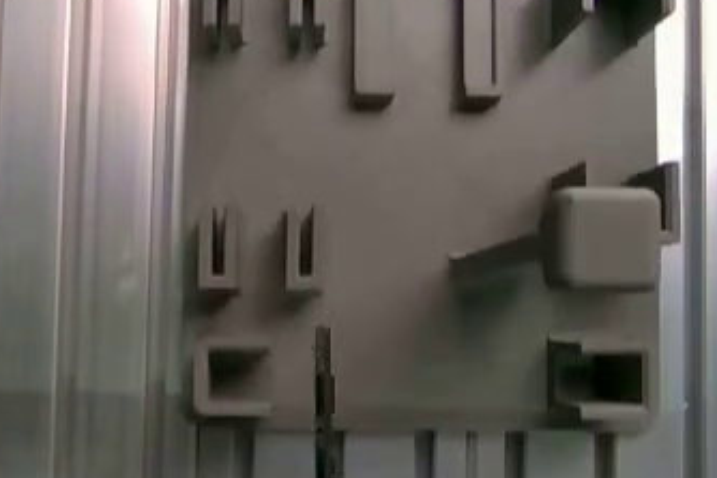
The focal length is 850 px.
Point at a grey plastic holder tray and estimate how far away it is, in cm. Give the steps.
Location: (428, 174)
Edge pixels: (185, 182), (677, 182)
Size in pixels = 677 - 185 = 492 px
Real size ~ 20.1 cm
Distance from the camera = focal length * real size / size in pixels = 850 * 20.1 / 492 = 34.7 cm
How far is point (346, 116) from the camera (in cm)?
37.2
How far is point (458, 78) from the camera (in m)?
0.37
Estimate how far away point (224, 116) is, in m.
0.37
